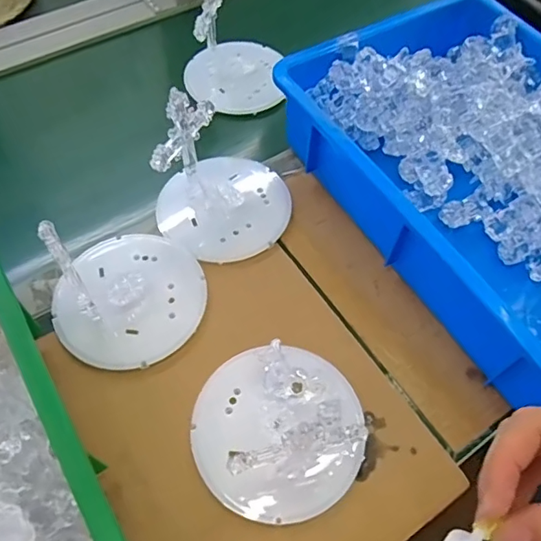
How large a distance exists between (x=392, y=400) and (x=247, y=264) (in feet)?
0.57

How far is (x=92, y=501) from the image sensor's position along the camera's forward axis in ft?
0.93

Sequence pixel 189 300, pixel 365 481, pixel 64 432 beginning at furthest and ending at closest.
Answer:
pixel 189 300, pixel 365 481, pixel 64 432

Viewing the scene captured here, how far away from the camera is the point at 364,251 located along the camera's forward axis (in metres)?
0.48

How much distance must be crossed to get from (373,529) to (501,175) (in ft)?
1.08

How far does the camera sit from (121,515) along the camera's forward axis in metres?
0.36

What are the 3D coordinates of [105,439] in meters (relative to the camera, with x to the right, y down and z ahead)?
(-0.126, 0.129, 0.382)

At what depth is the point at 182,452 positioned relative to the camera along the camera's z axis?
0.39 m

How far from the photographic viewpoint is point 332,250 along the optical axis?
1.563 ft

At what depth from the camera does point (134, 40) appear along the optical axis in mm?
947

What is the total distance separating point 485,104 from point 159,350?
15.24 inches

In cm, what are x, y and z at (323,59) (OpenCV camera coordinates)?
(5.3, -21.0, 50.1)

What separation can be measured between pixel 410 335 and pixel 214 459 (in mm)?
196

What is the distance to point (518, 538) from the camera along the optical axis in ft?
0.69

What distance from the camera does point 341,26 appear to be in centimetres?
112.4

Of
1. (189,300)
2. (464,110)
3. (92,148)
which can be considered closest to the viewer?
(189,300)

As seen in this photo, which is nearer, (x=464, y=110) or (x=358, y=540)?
(x=358, y=540)

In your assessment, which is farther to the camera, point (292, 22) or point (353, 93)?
point (292, 22)

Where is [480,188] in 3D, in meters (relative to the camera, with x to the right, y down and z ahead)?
(0.202, -0.079, 0.482)

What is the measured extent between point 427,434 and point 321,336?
0.11 meters

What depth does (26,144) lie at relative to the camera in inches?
38.66

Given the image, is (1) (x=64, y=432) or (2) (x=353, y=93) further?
(2) (x=353, y=93)

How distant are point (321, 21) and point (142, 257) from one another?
0.88 m
